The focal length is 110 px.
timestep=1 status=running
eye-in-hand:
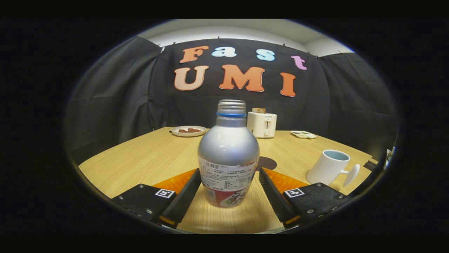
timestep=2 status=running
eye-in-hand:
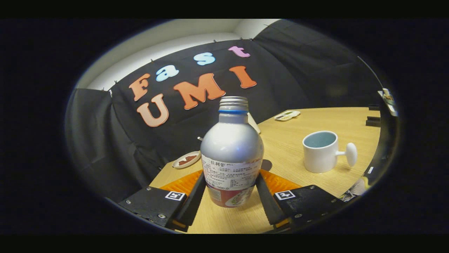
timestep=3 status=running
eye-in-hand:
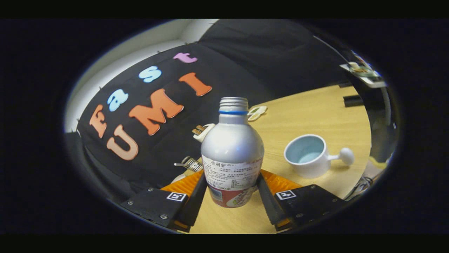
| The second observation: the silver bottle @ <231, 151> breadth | 57 millimetres. |
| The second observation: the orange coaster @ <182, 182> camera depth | 101 millimetres. |
